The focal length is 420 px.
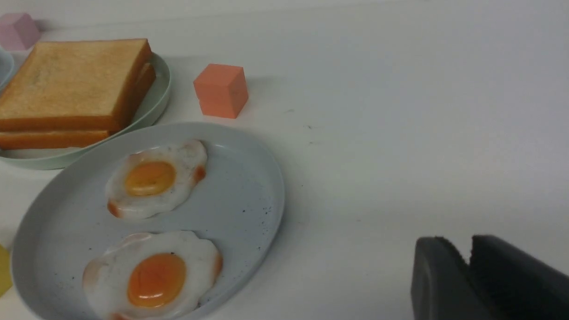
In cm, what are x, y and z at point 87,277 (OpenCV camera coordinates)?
(-12.6, 7.6, 27.2)

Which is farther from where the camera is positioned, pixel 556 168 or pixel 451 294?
pixel 556 168

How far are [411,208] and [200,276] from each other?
0.493 ft

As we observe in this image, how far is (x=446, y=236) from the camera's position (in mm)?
273

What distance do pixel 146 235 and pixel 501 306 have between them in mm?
234

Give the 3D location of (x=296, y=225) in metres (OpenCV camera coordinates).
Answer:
(0.008, 0.046, 0.293)

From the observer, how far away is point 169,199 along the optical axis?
31.2 centimetres

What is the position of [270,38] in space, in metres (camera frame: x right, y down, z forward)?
(-0.016, -0.144, 0.506)

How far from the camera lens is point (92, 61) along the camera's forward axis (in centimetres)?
40.7

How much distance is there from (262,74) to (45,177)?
0.225 metres

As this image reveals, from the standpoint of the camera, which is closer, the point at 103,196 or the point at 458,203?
the point at 458,203

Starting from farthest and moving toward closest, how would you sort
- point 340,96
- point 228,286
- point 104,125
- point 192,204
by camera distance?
1. point 340,96
2. point 104,125
3. point 192,204
4. point 228,286

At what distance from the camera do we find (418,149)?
1.103 ft

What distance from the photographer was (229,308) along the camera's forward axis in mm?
253

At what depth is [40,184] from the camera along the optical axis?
355mm

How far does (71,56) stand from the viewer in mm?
418

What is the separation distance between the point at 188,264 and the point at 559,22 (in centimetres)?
46.2

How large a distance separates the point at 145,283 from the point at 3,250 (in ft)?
0.320

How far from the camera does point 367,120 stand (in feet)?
1.216

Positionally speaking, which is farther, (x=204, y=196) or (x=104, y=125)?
(x=104, y=125)

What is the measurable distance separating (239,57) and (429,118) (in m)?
0.226

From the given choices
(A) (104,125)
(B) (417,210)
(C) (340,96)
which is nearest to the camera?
(B) (417,210)

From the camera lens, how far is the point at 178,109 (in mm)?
416
